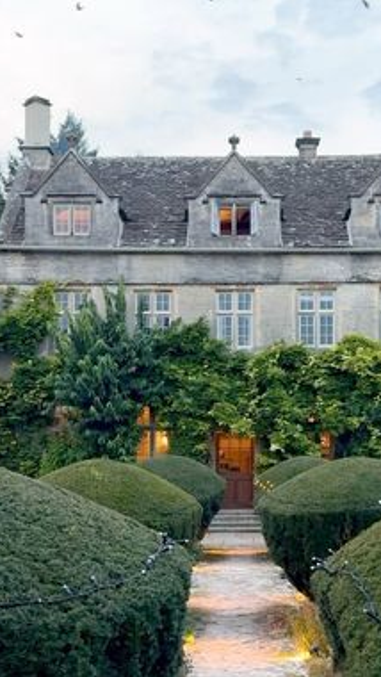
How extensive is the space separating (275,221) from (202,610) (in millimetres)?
17975

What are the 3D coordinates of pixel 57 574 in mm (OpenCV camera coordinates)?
(-508, 900, 3289)

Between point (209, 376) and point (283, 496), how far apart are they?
1525 centimetres

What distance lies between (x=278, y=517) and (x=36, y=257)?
61.4 feet

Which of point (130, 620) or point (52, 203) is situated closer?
point (130, 620)

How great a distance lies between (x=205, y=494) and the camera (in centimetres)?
1736

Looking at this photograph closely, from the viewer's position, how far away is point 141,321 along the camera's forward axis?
27301 millimetres

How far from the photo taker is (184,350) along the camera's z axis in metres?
27.2

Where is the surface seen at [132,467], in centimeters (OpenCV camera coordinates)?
(-79, 176, 1184)

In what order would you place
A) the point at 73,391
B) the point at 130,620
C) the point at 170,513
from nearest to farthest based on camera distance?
the point at 130,620, the point at 170,513, the point at 73,391

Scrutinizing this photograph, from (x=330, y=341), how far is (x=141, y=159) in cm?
996

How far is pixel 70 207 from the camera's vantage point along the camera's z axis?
28.6 metres

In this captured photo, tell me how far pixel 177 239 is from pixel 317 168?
248 inches

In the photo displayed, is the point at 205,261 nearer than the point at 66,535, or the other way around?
the point at 66,535

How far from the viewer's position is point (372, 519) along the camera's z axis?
1043 centimetres

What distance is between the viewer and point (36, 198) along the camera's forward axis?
28493mm

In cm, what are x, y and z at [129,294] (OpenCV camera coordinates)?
(-195, -137, 2825)

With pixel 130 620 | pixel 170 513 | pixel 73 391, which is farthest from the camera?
pixel 73 391

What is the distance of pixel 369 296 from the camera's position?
27.8 m

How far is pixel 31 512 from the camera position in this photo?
3726 millimetres

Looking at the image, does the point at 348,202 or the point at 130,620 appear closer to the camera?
the point at 130,620

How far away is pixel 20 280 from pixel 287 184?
9687mm

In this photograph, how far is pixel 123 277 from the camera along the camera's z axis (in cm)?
2809
